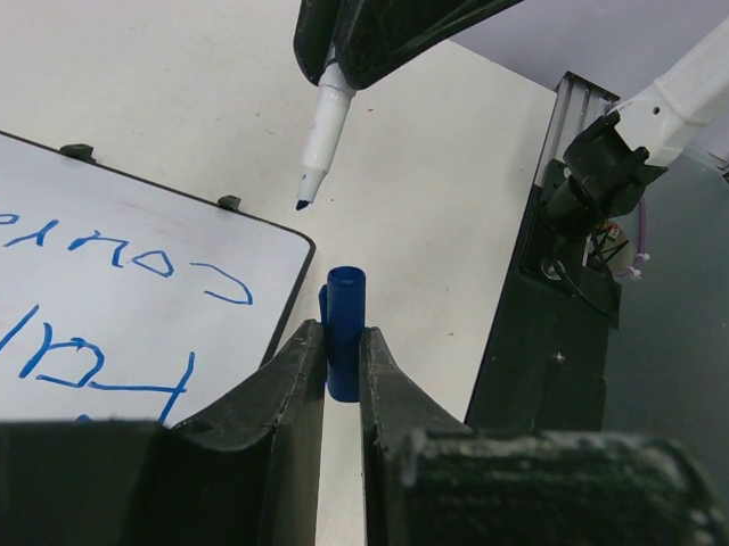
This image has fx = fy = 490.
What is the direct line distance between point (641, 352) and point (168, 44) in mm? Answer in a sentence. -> Point (641, 352) and point (168, 44) are 659 mm apart.
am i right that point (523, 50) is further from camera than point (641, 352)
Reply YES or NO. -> YES.
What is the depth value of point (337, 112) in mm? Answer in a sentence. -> The picture puts point (337, 112) at a depth of 125 mm.
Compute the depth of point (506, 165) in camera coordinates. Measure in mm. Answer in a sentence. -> Relative to the camera, point (506, 165) sits at a depth of 643 mm.
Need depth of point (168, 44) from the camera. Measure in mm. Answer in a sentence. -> The depth of point (168, 44) is 597 mm.
